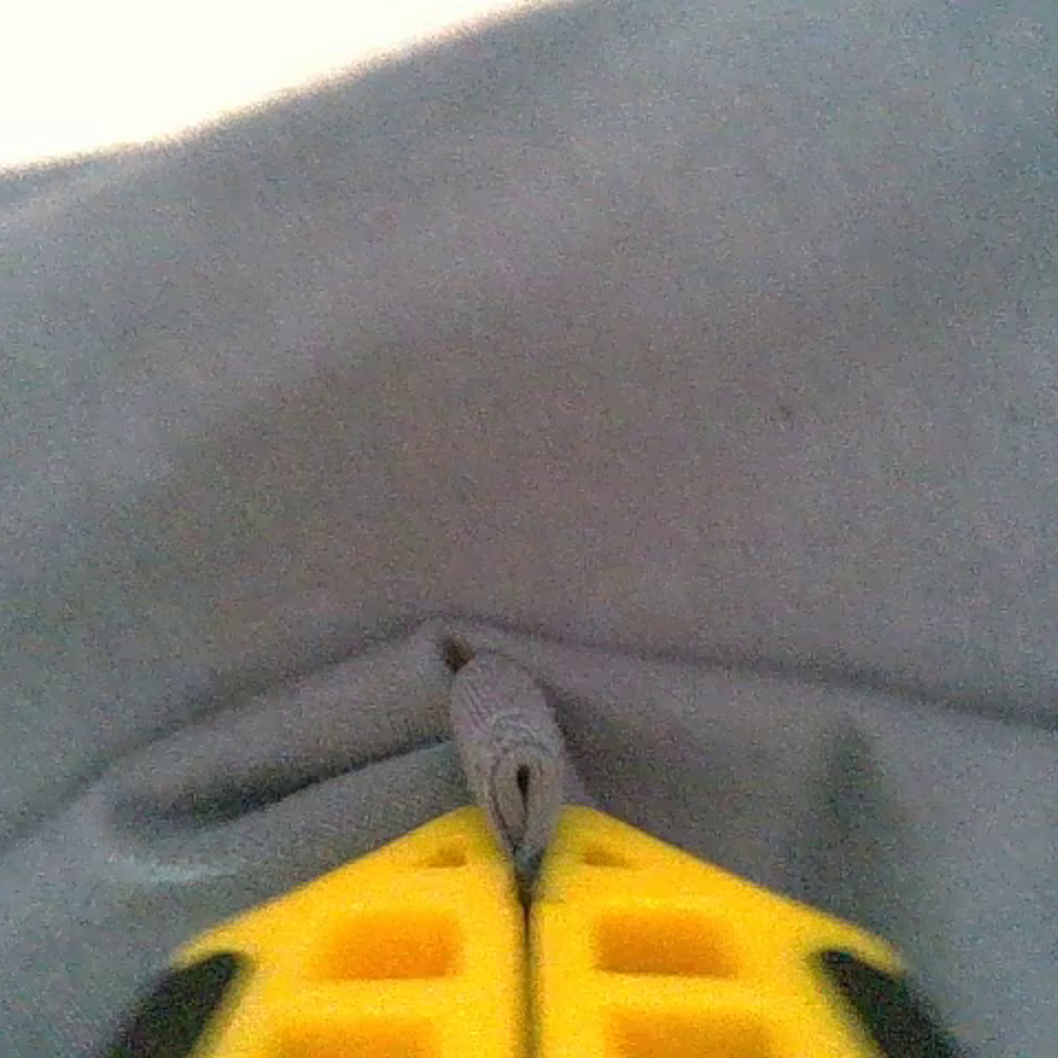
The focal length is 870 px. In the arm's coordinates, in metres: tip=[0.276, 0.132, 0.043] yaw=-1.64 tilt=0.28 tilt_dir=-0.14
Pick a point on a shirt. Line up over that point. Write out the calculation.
Shirt: pixel (702, 444)
Going straight down, the gripper lands at: (521, 761)
Gap right in the image ≈ 0.025 m
Gap up in the image ≈ 0.042 m
Image right, in the arm's axes = (cos(yaw), sin(yaw)) = (cos(-1.64), sin(-1.64)) = (-0.069, -0.998)
Image up, in the arm's axes = (-sin(yaw), cos(yaw)) = (0.998, -0.069)
Move = gap right * image right + gap up * image up = 0.025 * (-0.069, -0.998) + 0.042 * (0.998, -0.069) = (0.040, -0.028) m
New position = tip + move = (0.276, 0.132) + (0.040, -0.028) = (0.316, 0.104) m
Length of the move = sqrt(0.040^2 + (-0.028)^2) = 0.049 m
Lined up to begin with (within 0.02 m)? 0.049 >= 0.02, so no
